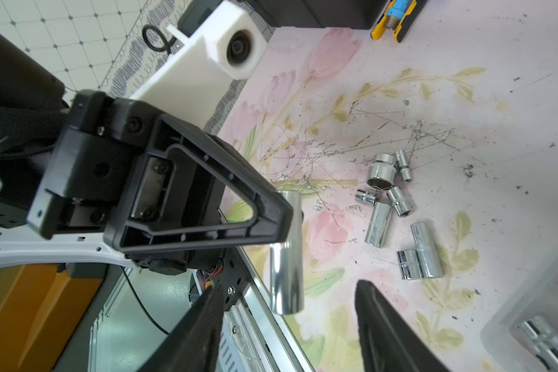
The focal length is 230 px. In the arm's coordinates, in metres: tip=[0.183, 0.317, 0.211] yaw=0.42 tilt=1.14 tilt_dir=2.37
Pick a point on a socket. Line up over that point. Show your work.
Socket: at (285, 275)
Going straight down, the gripper lands at: (291, 295)
Offset right in the picture ≈ -0.002 m
Offset up in the picture ≈ 0.006 m
Picture right, in the arm's axes = (cos(yaw), sin(yaw)) = (cos(0.42), sin(0.42)) = (0.913, 0.408)
Picture up, in the arm's axes = (-sin(yaw), cos(yaw)) = (-0.408, 0.913)
Move = offset right × picture right + offset up × picture up = -0.002 × (0.913, 0.408) + 0.006 × (-0.408, 0.913) = (-0.004, 0.005) m
Target = tip + move = (0.183, 0.317) + (-0.004, 0.005) = (0.179, 0.322) m
Length of the move = √((-0.004)² + 0.005²) = 0.006 m
Lined up to begin with (within 0.02 m)? 0.006 < 0.02, so yes
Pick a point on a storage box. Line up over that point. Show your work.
Storage box: at (549, 283)
Going straight down, the gripper lands at: (291, 295)
Offset right in the picture ≈ 0.097 m
Offset up in the picture ≈ 0.012 m
Picture right, in the arm's axes = (cos(yaw), sin(yaw)) = (cos(0.42), sin(0.42)) = (0.913, 0.408)
Picture up, in the arm's axes = (-sin(yaw), cos(yaw)) = (-0.408, 0.913)
Move = offset right × picture right + offset up × picture up = 0.097 × (0.913, 0.408) + 0.012 × (-0.408, 0.913) = (0.084, 0.051) m
Target = tip + move = (0.183, 0.317) + (0.084, 0.051) = (0.267, 0.368) m
Length of the move = √(0.084² + 0.051²) = 0.098 m
Lined up to begin with (within 0.02 m)? 0.098 ≥ 0.02, so no
